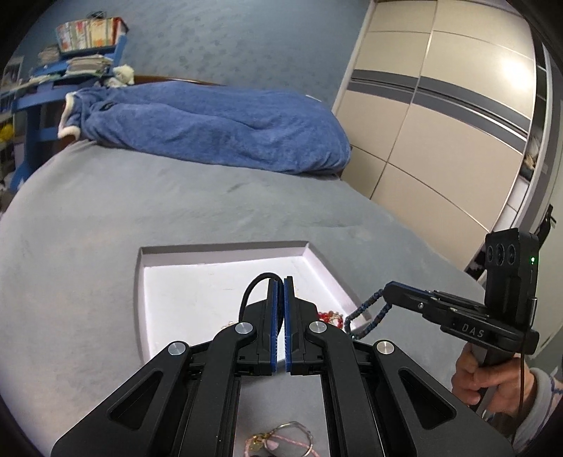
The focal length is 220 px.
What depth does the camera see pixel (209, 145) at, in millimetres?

798 millimetres

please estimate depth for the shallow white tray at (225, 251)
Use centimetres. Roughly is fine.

33 centimetres

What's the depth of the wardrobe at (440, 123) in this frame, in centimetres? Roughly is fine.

98 centimetres

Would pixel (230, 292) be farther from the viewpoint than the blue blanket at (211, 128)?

No

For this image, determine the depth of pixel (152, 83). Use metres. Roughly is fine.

0.79 metres

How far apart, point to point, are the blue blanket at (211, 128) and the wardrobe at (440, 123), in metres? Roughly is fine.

1.34 metres

